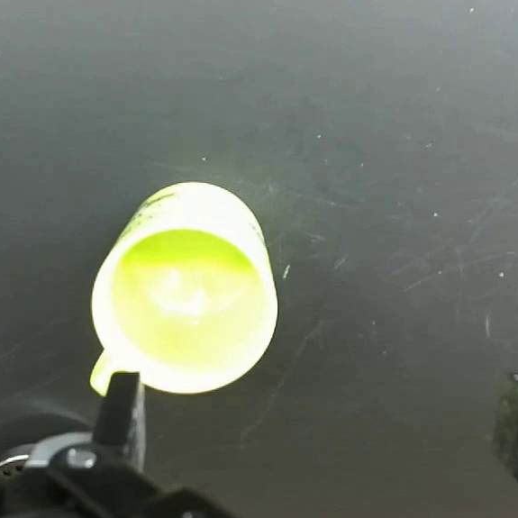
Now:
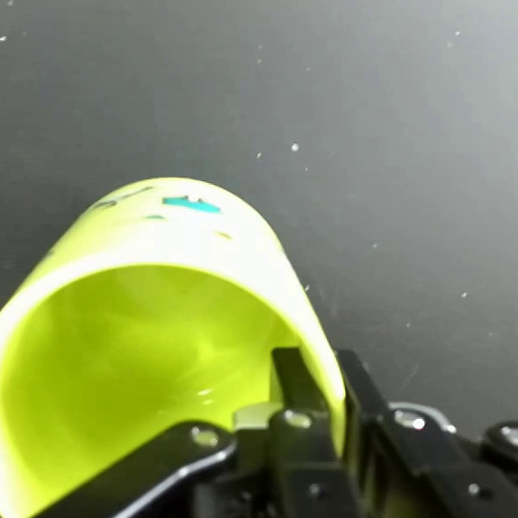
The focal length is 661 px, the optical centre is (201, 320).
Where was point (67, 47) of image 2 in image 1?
out of view
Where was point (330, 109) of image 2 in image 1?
out of view
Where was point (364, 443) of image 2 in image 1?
on the gripper
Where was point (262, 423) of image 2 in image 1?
moved
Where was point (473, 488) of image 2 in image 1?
on the gripper
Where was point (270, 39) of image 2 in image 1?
out of view
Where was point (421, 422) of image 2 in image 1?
on the gripper
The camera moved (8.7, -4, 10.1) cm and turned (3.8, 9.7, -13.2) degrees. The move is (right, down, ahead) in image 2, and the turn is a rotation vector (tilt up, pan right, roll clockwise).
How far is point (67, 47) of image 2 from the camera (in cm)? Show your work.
Same point in image 1: out of view, so can't triangulate
Estimated depth ≈ 25.5 cm
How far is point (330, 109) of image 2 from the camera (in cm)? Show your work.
Same point in image 1: out of view, so can't triangulate
Estimated depth ≈ 26.7 cm
